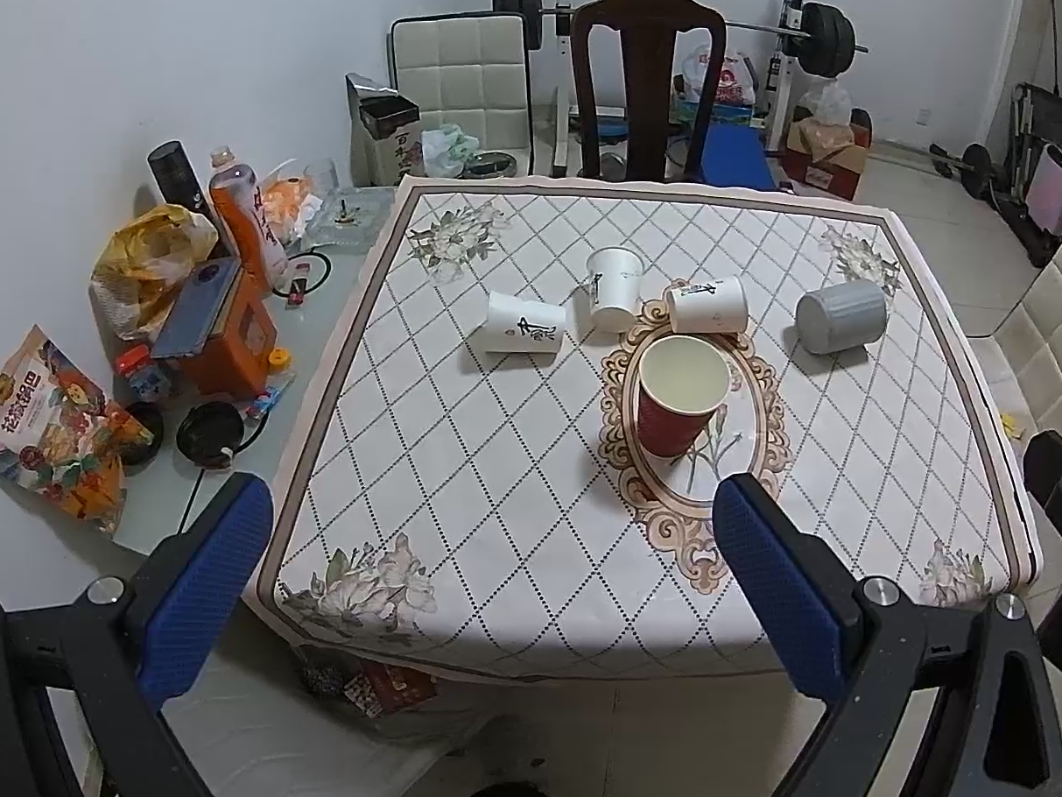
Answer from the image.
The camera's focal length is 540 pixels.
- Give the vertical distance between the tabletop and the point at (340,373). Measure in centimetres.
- 0.0 centimetres
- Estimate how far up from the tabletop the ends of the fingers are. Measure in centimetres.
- 38.5 centimetres
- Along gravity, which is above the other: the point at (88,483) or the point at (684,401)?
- the point at (684,401)
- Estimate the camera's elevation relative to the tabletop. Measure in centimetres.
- 50.4 centimetres
